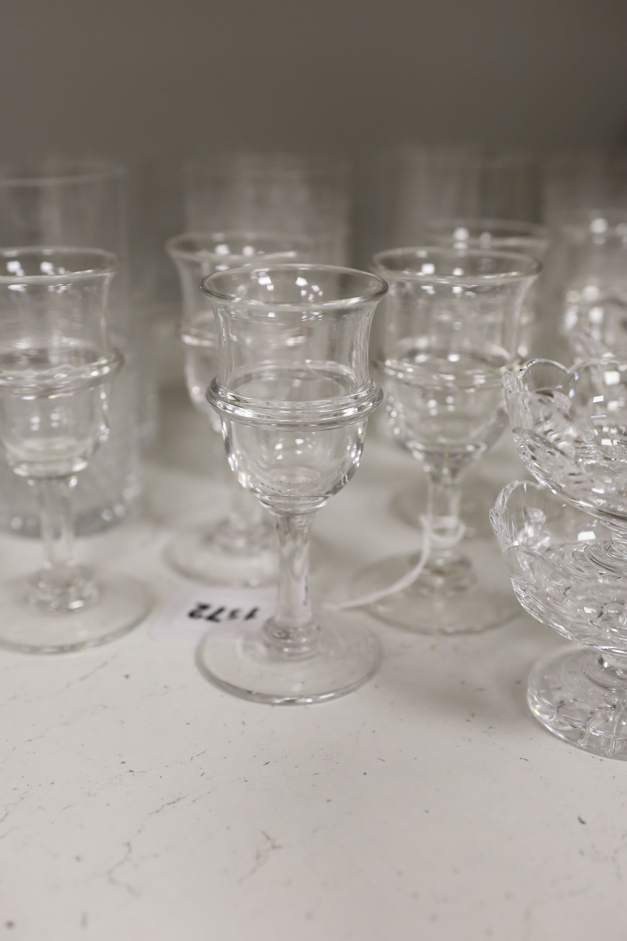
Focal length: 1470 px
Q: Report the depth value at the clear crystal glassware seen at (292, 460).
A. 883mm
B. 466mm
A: B
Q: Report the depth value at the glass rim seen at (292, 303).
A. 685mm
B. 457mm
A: B
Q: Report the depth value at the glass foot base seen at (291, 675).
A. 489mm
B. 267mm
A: A
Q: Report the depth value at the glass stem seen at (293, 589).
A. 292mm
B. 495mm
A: B
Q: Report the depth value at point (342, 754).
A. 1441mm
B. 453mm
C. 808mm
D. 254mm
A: B
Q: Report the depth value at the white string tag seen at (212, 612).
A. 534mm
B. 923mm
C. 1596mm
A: A
